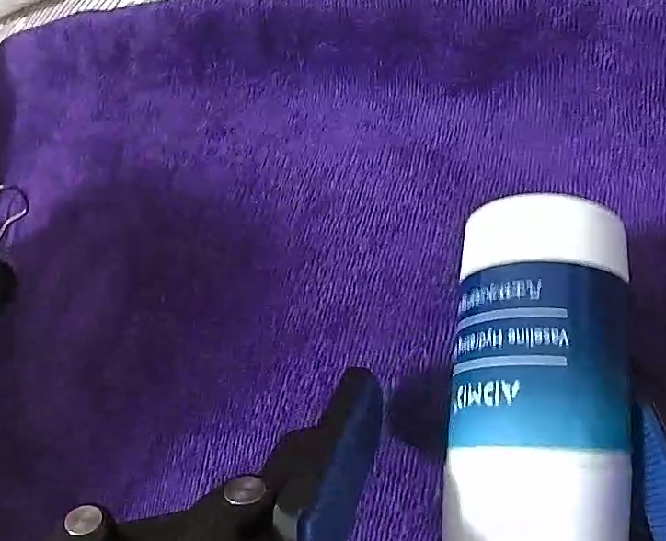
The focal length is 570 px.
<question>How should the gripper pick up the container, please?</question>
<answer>Please close the jaws gently around its sides, keeping a steady grip so that it doesn't slip or get squeezed too hard.</answer>
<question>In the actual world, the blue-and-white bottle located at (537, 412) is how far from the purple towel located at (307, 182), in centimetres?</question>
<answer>10.3</answer>
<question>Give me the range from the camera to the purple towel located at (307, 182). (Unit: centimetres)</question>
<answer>16.8</answer>
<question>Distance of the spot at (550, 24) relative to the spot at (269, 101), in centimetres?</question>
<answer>9.5</answer>
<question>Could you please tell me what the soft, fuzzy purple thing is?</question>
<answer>It looks like a purple towel or a similar piece of plush cloth.</answer>
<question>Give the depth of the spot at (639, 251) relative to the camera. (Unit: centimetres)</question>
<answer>12.4</answer>
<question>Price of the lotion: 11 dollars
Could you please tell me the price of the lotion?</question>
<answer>The lotion's price is 11 dollars.</answer>
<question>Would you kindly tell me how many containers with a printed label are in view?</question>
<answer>There is one container with a printed label.</answer>
